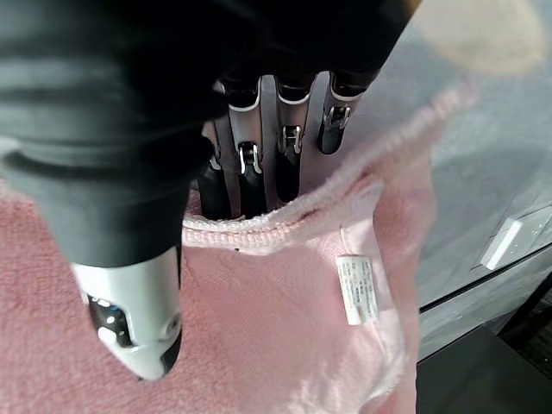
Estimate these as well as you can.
Given 30 mm, is the spot at pixel (179, 194) nearer the camera than that? no
How far back from the lens is the spot at pixel (296, 100)? Give it in mm. 119 mm
Between the spot at pixel (114, 268) and the spot at pixel (59, 50), what's closest to the camera? the spot at pixel (59, 50)
Which is more close to camera, the spot at pixel (414, 234) or the spot at pixel (166, 252)? the spot at pixel (166, 252)
Distance of the spot at pixel (407, 36) from the lens? Give it in mm. 150 mm
